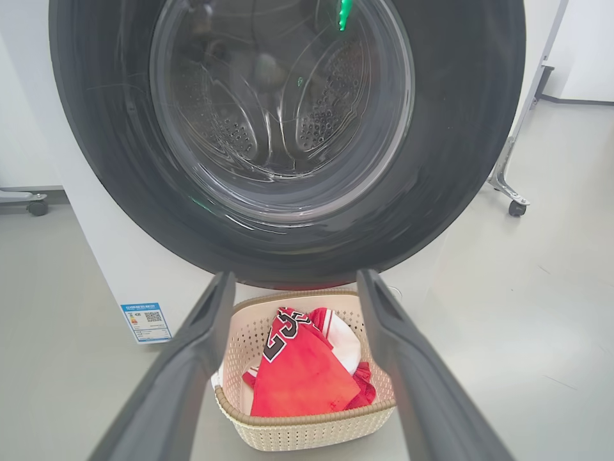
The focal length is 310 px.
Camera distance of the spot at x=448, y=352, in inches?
Approx. 27 inches

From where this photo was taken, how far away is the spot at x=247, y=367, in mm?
Approx. 516 millimeters

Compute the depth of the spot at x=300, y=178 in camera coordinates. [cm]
Approx. 47 centimeters

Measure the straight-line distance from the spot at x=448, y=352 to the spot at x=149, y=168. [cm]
Approx. 69 centimeters

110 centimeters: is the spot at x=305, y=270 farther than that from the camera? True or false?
False

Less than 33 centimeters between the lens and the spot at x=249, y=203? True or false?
False

